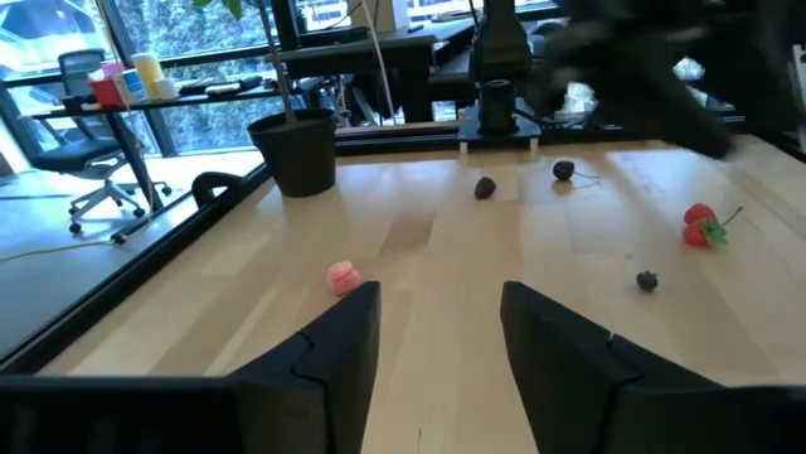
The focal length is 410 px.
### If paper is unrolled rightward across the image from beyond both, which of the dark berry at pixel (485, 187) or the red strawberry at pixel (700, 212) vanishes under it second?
The red strawberry.

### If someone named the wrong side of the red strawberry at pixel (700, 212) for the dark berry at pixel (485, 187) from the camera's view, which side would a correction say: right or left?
Left.

